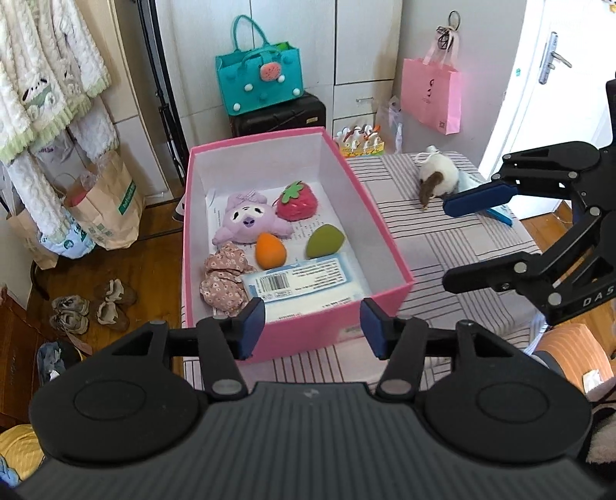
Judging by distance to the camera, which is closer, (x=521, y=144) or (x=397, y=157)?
(x=397, y=157)

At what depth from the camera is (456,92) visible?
2.831ft

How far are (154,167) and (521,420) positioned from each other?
4.793ft

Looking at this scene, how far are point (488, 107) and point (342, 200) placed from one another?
81.0cm

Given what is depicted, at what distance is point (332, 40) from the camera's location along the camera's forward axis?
1.000m

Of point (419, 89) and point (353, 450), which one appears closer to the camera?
point (353, 450)

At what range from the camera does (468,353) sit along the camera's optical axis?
0.233ft

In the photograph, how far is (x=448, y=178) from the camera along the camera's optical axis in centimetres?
43.7

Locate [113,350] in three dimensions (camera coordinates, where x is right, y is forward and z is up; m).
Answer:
(-0.060, 0.068, -0.035)

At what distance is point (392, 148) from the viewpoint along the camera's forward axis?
138.2 centimetres

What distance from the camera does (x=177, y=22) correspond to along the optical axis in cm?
71.6

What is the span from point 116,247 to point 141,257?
19.8cm

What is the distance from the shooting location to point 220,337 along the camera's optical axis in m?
0.090

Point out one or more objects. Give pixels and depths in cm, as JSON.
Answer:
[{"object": "orange sponge", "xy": [270, 250], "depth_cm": 35.9}, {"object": "strawberry toy", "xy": [297, 202], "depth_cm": 41.3}, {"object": "striped tabletop", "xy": [442, 246], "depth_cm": 40.9}, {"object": "green sponge", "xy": [324, 240], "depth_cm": 37.2}, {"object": "purple plush", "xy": [246, 223], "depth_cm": 38.5}, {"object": "white-and-brown plush", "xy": [439, 180], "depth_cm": 42.9}]

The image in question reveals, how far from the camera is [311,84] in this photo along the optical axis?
1133mm

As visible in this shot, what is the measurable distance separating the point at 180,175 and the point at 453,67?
1.294 m

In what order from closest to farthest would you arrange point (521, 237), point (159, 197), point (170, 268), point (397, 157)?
1. point (521, 237)
2. point (397, 157)
3. point (170, 268)
4. point (159, 197)

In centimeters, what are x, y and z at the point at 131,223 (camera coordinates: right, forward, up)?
(-72.1, 100.1, 5.5)
